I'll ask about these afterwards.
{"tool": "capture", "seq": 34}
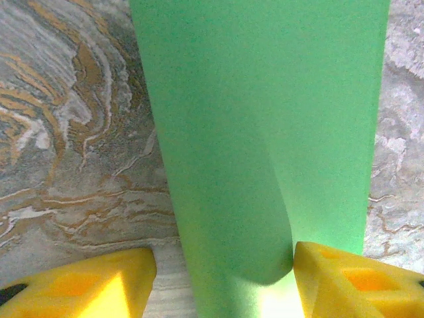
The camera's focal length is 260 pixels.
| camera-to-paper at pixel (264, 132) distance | 8.9 centimetres |
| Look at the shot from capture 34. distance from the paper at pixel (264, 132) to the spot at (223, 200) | 2.7 centimetres |
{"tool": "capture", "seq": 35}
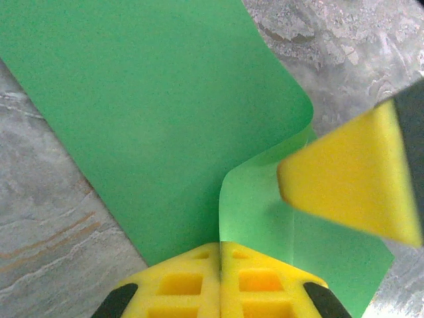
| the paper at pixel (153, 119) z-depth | 9.2 centimetres |
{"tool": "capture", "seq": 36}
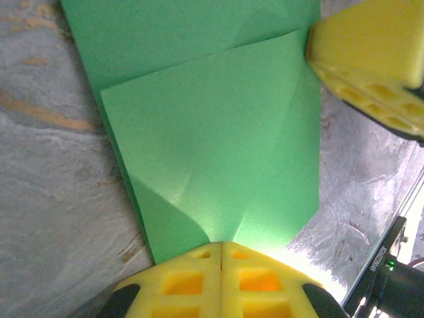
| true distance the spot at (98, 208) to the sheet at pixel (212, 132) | 3.6 centimetres |
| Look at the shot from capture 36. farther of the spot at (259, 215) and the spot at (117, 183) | the spot at (259, 215) |
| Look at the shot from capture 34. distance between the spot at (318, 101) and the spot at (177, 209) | 6.3 centimetres |
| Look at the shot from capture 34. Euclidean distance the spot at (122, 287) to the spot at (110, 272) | 0.7 centimetres |
